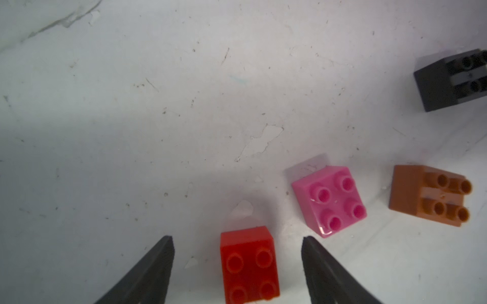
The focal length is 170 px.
### hmm, the pink brick at x=327, y=193... left of my hand or right? Tell me briefly.
Right, I think.

### Which way should I jog the tool to line it up with the orange-brown brick at x=428, y=190, left or right? Tell me briefly.
Right, that's it.

### How much space is there between your fingertips and the red lego brick at x=249, y=266 in centimeters? Tell me briefly.
approx 1.2 centimetres

